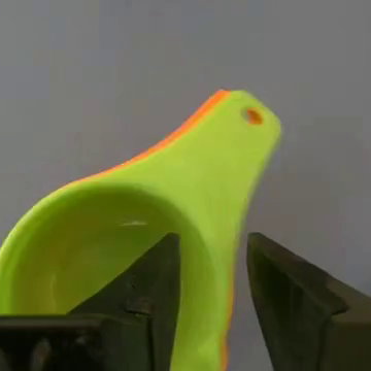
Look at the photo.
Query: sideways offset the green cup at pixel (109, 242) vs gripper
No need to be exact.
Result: 41 millimeters left
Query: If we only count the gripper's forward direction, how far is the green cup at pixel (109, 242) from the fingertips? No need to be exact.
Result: approx. 25 millimeters
